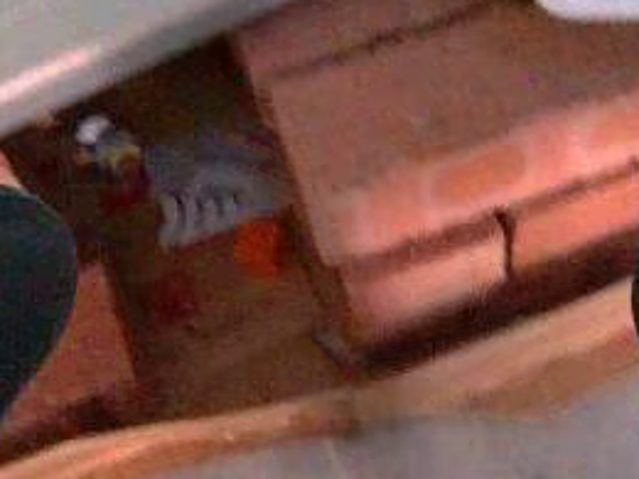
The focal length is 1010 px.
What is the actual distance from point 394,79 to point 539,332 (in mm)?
179

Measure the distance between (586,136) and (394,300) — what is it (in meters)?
0.147

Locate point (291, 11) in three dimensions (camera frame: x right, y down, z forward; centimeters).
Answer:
(-1.7, -13.6, 58.6)

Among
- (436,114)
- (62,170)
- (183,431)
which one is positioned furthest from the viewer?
(62,170)

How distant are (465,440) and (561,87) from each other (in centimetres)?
24.5

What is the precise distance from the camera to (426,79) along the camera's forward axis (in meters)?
0.546

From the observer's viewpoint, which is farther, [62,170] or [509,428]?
[62,170]

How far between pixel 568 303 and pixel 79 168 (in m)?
0.399

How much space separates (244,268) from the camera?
0.743m

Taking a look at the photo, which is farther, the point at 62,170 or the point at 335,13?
the point at 62,170

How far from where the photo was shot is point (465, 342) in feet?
2.147

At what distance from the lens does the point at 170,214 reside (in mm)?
777

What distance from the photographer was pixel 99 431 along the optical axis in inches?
26.56

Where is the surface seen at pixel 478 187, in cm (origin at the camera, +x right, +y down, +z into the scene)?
(8.5, -2.8, 54.4)

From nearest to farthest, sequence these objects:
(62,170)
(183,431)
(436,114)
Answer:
(436,114), (183,431), (62,170)

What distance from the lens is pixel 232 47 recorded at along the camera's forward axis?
1.954ft

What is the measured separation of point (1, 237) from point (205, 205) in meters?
0.693

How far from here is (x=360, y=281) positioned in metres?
0.576

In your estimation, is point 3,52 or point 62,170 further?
point 62,170

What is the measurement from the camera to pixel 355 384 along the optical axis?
0.602 m

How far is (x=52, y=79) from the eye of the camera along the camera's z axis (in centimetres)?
54.0

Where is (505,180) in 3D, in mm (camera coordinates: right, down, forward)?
(100, -32, 545)

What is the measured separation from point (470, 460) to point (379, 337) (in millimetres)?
100
